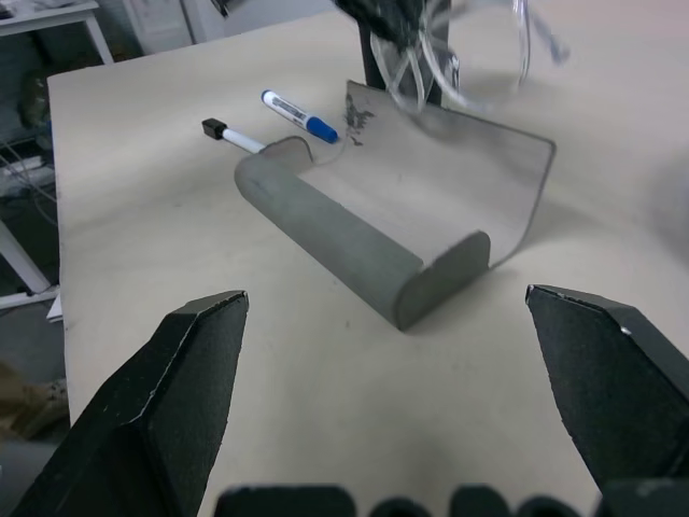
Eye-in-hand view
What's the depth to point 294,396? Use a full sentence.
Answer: From where the picture was taken, point 294,396 is about 6.1 inches away.
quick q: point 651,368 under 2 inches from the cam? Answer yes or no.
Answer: No
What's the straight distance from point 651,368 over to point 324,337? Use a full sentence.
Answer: Taking depth into account, point 651,368 and point 324,337 are 4.9 inches apart.
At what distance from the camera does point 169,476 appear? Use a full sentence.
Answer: Seen from the camera, point 169,476 lies at a depth of 2.5 inches.
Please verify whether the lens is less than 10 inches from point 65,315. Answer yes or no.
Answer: Yes
